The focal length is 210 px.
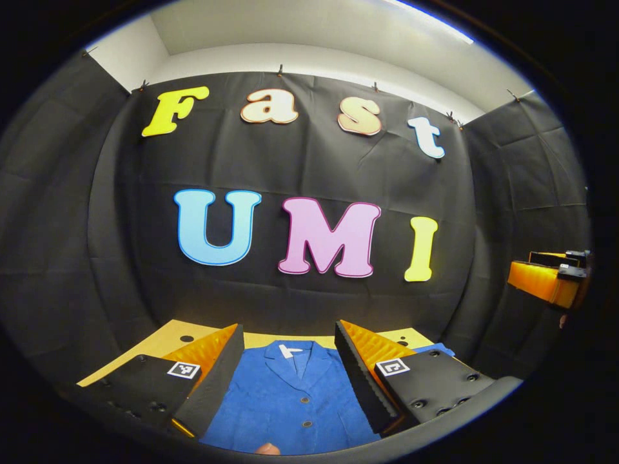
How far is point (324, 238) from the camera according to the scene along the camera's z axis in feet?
2.423

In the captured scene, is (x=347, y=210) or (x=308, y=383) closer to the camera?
(x=308, y=383)

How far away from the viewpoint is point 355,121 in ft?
2.485

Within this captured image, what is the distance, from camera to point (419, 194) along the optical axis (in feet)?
2.593

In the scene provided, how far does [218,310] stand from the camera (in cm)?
72.6

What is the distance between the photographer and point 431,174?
2.630ft

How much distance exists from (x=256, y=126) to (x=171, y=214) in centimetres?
51.7

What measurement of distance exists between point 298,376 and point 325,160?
848 mm

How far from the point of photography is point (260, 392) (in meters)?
0.379

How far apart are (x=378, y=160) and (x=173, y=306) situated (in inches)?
44.12

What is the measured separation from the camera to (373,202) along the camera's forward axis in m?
0.760

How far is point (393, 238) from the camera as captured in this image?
776mm

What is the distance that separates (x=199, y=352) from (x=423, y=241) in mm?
895

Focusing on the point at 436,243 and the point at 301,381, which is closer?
the point at 301,381

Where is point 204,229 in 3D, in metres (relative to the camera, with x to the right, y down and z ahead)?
(-0.386, -0.012, 0.687)

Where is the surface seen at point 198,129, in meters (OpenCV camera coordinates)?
(-0.437, -0.487, 0.655)

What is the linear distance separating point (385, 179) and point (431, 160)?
323 mm

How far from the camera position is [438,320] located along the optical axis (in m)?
0.823

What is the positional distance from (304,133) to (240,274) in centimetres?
66.5

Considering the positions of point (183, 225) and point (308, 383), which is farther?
point (183, 225)

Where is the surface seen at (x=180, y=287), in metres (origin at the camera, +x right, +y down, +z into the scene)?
(-0.524, 0.258, 0.700)
